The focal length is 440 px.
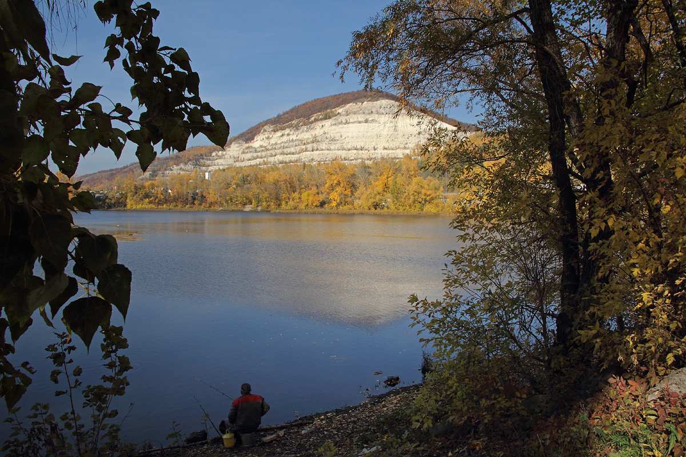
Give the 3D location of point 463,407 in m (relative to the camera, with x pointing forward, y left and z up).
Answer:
(4.34, -1.20, -1.78)

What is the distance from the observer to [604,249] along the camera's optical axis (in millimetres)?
3396

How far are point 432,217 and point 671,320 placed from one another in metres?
54.4

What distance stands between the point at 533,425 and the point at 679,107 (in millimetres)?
2996

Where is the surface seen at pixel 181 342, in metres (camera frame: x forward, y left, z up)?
(11.12, 4.11, -2.90)

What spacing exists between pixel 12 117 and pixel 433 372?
17.2 feet

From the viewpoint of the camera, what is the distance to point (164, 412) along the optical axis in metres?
7.66

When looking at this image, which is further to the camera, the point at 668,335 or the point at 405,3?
the point at 405,3

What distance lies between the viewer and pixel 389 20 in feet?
20.2

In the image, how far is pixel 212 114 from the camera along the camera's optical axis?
119 cm

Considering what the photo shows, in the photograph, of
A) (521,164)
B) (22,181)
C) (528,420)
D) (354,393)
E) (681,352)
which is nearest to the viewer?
(22,181)

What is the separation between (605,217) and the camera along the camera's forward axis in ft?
10.9

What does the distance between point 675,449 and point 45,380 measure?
32.7 ft

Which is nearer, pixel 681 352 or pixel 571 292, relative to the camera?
pixel 681 352

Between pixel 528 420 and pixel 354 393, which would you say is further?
pixel 354 393

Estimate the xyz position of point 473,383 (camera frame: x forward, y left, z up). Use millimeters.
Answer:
(4672, -1396, -1659)

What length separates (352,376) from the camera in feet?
30.5

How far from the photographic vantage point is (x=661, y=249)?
127 inches

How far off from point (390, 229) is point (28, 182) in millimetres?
41133

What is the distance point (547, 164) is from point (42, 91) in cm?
621

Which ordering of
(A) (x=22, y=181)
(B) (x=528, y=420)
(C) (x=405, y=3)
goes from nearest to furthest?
(A) (x=22, y=181)
(B) (x=528, y=420)
(C) (x=405, y=3)

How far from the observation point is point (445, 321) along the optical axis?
199 inches

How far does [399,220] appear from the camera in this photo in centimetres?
5341
